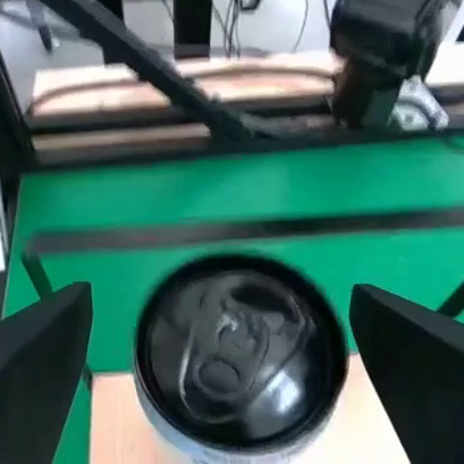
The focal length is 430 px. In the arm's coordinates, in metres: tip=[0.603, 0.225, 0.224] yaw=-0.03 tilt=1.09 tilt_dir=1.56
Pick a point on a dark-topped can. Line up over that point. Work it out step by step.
Dark-topped can: pixel (238, 345)
Going straight down, the gripper lands at: (220, 320)
Offset right in the image ~ 0.004 m
Offset up in the image ~ -0.008 m
Image right, in the arm's axes = (cos(yaw), sin(yaw)) = (cos(-0.03), sin(-0.03)) = (1.000, -0.030)
Image up, in the arm's axes = (-sin(yaw), cos(yaw)) = (0.030, 1.000)
Move = offset right * image right + offset up * image up = 0.004 * (1.000, -0.030) + (-0.008) * (0.030, 1.000) = (0.004, -0.008) m
New position = tip + move = (0.603, 0.225) + (0.004, -0.008) = (0.607, 0.217) m
Length of the move = sqrt(0.004**2 + (-0.008)**2) = 0.009 m
Lined up before the move (within 0.02 m)? 0.009 < 0.02, so yes
